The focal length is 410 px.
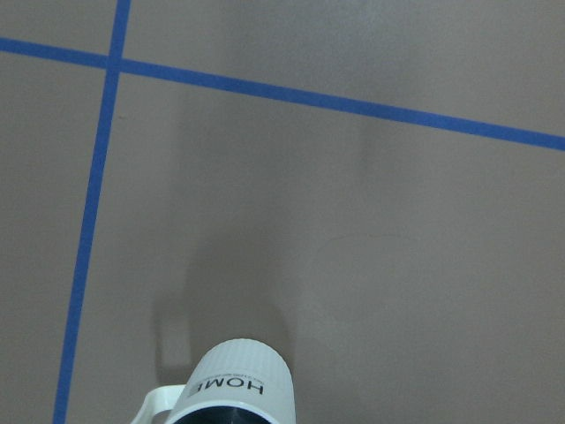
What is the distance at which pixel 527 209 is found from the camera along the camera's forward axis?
0.298 metres

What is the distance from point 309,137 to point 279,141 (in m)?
0.022

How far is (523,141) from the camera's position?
29.4 cm

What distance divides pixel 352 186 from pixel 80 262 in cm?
21.1

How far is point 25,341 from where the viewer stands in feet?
1.019

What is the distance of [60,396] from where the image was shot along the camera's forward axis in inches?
12.32

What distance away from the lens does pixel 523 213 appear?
298 millimetres

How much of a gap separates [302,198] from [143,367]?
0.579 ft

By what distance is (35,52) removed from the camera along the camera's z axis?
0.296 metres

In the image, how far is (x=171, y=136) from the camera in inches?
11.77

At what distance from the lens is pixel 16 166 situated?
0.302 m

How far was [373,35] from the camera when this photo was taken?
0.957 feet

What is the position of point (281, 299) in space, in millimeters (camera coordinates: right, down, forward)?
(-2, 67, 305)

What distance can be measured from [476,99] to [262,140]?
157 millimetres

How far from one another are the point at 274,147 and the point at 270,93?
3.9cm

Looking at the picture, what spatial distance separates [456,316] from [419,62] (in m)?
0.188

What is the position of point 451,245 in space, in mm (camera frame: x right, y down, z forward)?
(124, 25, 300)

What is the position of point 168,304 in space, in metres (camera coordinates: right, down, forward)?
(-0.087, 0.070, 0.307)
